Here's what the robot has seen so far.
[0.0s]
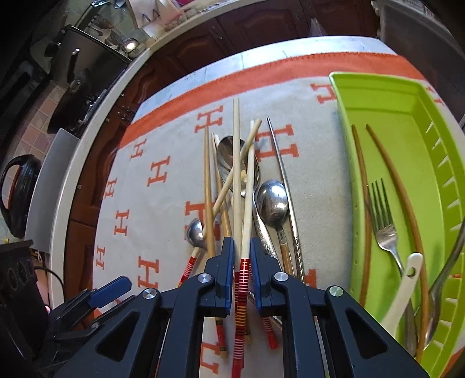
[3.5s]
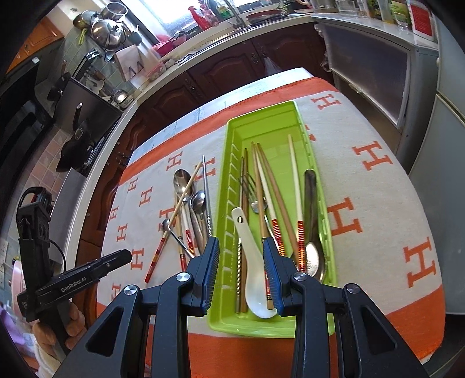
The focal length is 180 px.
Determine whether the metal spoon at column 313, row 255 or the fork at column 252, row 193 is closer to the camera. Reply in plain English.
The metal spoon is the nearer one.

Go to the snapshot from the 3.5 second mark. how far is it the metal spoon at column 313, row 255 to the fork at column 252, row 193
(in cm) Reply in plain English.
About 11.7 centimetres apart.

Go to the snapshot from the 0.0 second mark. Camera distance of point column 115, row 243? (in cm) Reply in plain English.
24.6 centimetres.

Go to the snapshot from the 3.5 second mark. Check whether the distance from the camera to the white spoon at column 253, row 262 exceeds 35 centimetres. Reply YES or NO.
NO

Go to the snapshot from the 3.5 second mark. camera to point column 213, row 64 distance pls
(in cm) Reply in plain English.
I'd say 72.0 centimetres.

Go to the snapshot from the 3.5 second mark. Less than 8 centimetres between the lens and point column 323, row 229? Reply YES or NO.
NO

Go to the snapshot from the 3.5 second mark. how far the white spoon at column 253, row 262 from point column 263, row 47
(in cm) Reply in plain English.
I get 96.0 centimetres.

